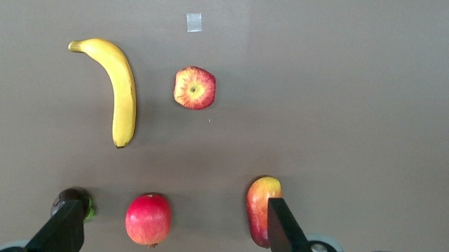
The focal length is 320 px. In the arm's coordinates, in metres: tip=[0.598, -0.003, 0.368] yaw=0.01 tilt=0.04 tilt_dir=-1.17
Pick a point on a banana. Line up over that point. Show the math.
Banana: at (105, 52)
Where the gripper would land: (186, 102)
Gap right in the picture ≈ -0.127 m
Gap up in the picture ≈ 0.077 m
Picture right, in the arm's axes = (cos(yaw), sin(yaw)) = (cos(0.01), sin(0.01)) = (1.000, 0.010)
Picture up, in the arm's axes = (-sin(yaw), cos(yaw)) = (-0.010, 1.000)
Move = gap right * picture right + gap up * picture up = -0.127 * (1.000, 0.010) + 0.077 * (-0.010, 1.000) = (-0.128, 0.076) m
Goal = tip + move = (0.598, -0.003) + (-0.128, 0.076) = (0.470, 0.073) m
Distance to move = sqrt((-0.128)^2 + 0.076^2) = 0.149 m
Lined up already (within 0.02 m)? 0.149 >= 0.02, so no
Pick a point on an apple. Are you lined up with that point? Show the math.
Apple: at (195, 83)
Where the gripper would land: (186, 102)
Gap right in the picture ≈ 0.014 m
Gap up in the picture ≈ 0.028 m
Picture right, in the arm's axes = (cos(yaw), sin(yaw)) = (cos(0.01), sin(0.01)) = (1.000, 0.010)
Picture up, in the arm's axes = (-sin(yaw), cos(yaw)) = (-0.010, 1.000)
Move = gap right * picture right + gap up * picture up = 0.014 * (1.000, 0.010) + 0.028 * (-0.010, 1.000) = (0.014, 0.028) m
Goal = tip + move = (0.598, -0.003) + (0.014, 0.028) = (0.612, 0.025) m
Distance to move = sqrt(0.014^2 + 0.028^2) = 0.031 m
Lined up (within 0.02 m)? 0.031 >= 0.02, so no
